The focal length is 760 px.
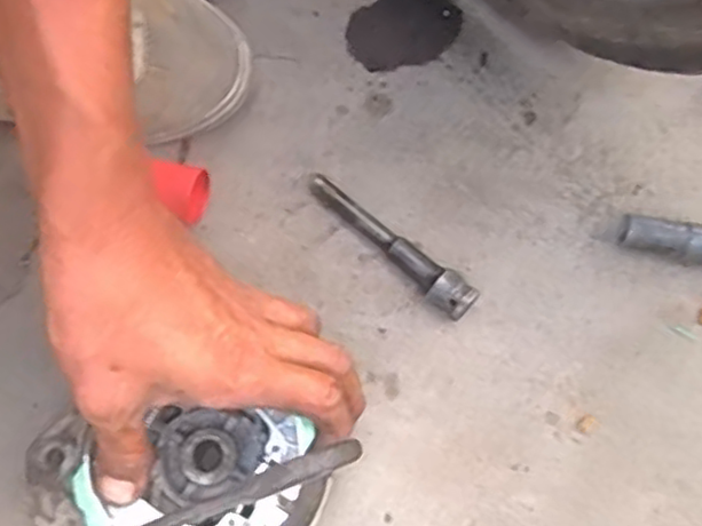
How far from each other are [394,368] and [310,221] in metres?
0.105

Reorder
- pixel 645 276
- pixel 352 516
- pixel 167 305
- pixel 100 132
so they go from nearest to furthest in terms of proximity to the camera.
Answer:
pixel 100 132, pixel 167 305, pixel 352 516, pixel 645 276

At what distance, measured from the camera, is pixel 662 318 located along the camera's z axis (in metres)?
0.449

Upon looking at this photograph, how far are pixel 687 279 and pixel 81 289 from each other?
0.347 m

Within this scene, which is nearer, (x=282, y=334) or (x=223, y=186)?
(x=282, y=334)

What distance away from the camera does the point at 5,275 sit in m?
0.463

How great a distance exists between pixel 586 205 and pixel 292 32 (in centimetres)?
22.4

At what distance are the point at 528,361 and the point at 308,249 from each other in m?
0.147

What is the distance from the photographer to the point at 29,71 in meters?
0.276

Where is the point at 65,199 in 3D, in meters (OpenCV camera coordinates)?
(-0.107, -0.024, 0.286)

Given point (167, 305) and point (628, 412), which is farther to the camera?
point (628, 412)

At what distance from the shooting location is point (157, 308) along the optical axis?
30.9 centimetres

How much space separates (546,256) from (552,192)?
0.141 ft

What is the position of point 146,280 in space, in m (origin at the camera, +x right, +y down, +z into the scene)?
(-0.082, 0.007, 0.306)

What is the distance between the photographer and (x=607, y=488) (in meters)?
0.418

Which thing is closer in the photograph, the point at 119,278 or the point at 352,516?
the point at 119,278

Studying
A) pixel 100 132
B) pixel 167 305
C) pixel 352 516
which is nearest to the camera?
pixel 100 132

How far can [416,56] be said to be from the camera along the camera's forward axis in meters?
0.502

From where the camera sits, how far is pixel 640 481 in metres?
0.419

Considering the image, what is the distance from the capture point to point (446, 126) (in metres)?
0.485

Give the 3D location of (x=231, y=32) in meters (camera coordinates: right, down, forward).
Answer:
(-0.072, -0.139, 0.458)

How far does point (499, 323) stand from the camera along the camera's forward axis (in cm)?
44.7

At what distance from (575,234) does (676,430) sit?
0.418 ft
